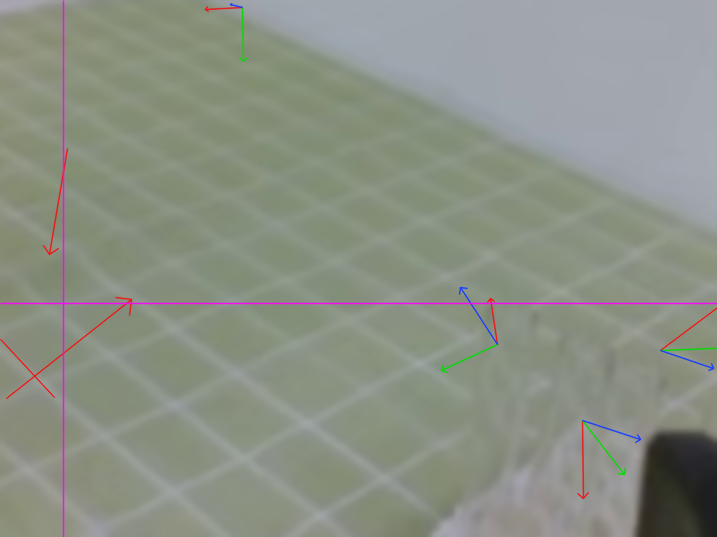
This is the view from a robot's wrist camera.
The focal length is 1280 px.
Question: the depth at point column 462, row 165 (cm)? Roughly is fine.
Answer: approximately 84 cm

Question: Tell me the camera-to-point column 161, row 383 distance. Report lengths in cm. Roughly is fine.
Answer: approximately 59 cm

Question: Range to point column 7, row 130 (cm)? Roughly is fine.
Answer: approximately 79 cm

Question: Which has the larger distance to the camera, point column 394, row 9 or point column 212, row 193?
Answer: point column 394, row 9

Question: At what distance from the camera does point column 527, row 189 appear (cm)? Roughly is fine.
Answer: approximately 82 cm

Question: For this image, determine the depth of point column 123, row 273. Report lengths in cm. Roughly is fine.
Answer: approximately 66 cm

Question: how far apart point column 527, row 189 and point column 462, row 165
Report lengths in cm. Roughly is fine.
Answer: approximately 5 cm

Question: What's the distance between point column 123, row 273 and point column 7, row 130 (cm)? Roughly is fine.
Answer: approximately 18 cm

